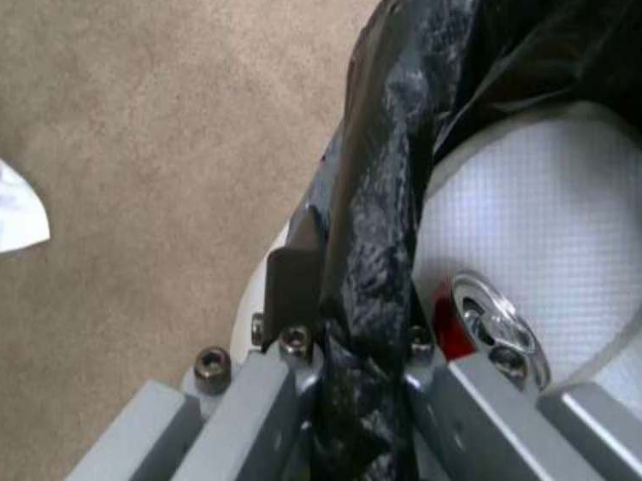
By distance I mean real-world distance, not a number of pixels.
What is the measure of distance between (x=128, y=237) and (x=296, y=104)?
0.331m

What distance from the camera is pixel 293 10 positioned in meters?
0.786

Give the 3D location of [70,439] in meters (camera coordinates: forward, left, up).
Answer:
(0.378, 0.237, -0.142)

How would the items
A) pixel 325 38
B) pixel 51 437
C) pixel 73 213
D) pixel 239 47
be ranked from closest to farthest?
pixel 51 437 → pixel 73 213 → pixel 239 47 → pixel 325 38

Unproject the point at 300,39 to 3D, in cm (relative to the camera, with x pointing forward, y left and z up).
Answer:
(76.3, 3.9, 27.5)

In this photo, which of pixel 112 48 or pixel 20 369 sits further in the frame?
pixel 112 48

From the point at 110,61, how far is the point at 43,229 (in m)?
0.210

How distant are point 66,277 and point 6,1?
0.966ft

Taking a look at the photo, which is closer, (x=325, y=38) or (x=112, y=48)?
(x=112, y=48)

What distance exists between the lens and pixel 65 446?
375mm

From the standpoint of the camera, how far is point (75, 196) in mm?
458

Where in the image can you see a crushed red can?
[493,332]

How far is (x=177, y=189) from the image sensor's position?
52.7 cm

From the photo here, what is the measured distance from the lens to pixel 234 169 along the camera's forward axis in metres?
0.584

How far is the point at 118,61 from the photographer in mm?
549

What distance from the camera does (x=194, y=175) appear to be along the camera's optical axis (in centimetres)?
54.7

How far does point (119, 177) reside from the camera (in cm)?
49.2

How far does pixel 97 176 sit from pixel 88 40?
162 mm
